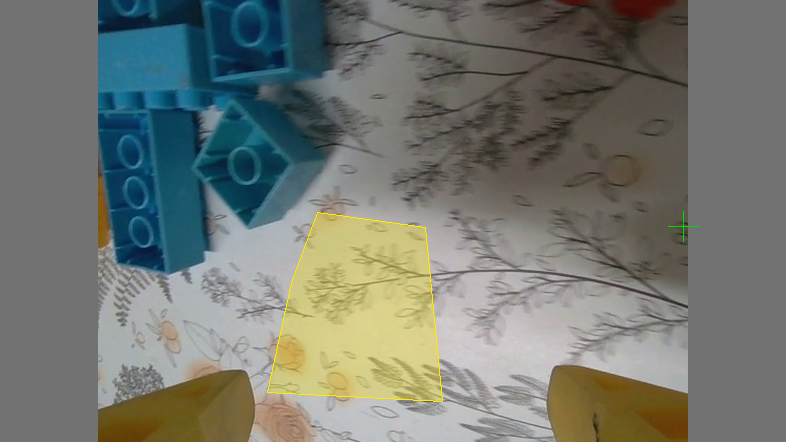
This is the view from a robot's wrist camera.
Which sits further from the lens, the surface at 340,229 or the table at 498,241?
Ranking the table at 498,241 and the surface at 340,229 by depth, the farther comes out as the surface at 340,229.
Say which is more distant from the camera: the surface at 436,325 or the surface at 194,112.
In this photo, of the surface at 436,325 and the surface at 194,112, the more distant one is the surface at 194,112.
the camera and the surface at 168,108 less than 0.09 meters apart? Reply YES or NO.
NO
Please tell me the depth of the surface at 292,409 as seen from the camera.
The z-distance from the camera to the surface at 292,409 is 0.183 meters.
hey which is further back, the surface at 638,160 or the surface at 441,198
Of the surface at 638,160 and the surface at 441,198, the one farther from the camera is the surface at 441,198.
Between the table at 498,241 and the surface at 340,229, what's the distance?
The table at 498,241 and the surface at 340,229 sit about 0.058 meters from each other.
